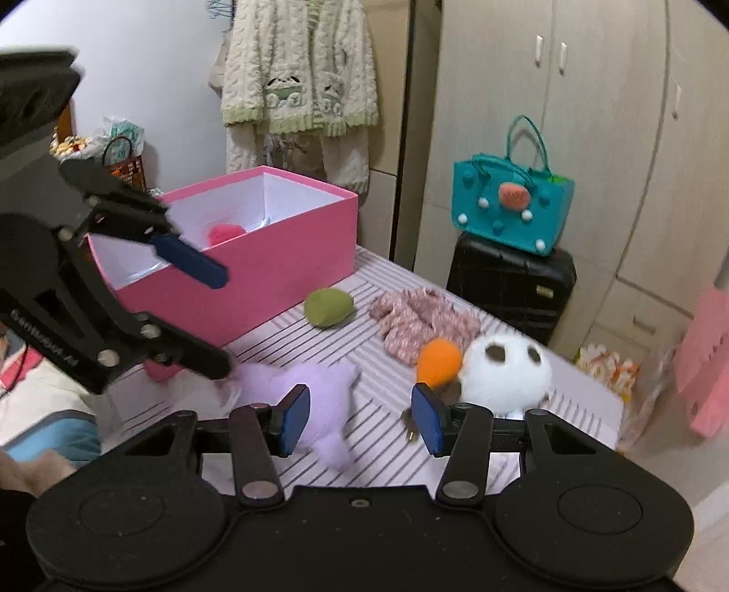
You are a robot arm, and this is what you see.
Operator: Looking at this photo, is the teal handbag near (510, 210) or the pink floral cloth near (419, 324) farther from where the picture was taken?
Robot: The teal handbag.
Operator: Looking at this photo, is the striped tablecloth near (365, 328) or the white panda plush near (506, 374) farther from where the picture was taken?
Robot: The striped tablecloth.
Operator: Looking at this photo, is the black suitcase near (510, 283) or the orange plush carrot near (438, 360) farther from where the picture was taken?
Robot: The black suitcase.
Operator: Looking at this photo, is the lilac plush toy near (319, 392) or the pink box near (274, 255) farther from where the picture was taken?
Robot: The pink box.
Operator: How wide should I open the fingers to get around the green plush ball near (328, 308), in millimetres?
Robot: 54 millimetres.
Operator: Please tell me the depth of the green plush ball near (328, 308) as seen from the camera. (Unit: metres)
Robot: 0.347 metres.
